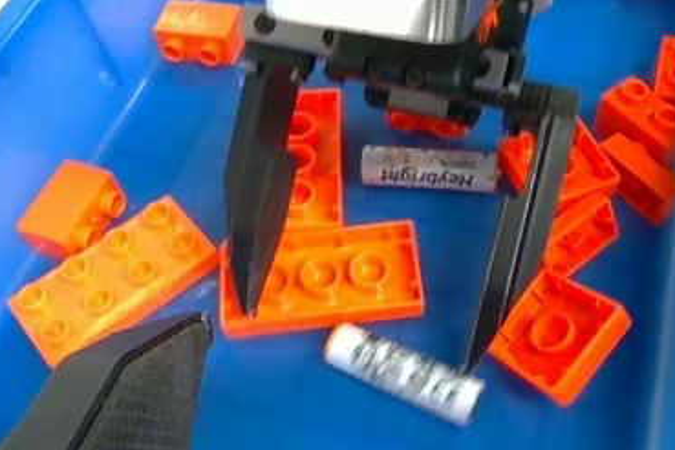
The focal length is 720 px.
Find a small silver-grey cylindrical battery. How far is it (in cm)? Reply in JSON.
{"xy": [374, 359], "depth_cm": 20.4}
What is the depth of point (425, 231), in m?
0.24
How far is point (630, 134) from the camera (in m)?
0.24
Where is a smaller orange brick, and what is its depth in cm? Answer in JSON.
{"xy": [194, 30], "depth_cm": 26.7}
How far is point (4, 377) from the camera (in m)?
0.21
